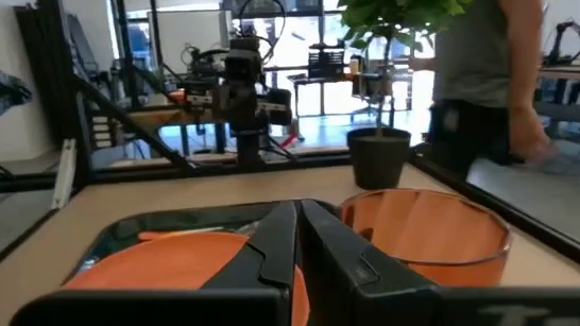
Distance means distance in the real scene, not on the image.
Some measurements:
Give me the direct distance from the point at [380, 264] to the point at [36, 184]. Approximately 88.2cm.
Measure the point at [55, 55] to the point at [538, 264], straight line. Approximately 86.5cm.
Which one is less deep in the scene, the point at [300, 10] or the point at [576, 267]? The point at [576, 267].
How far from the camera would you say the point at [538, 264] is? Approximately 42.1cm.
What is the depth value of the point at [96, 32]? Approximately 386.1cm.
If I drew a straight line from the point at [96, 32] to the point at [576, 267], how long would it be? Approximately 461.4cm.
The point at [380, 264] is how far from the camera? Approximately 6.6cm.
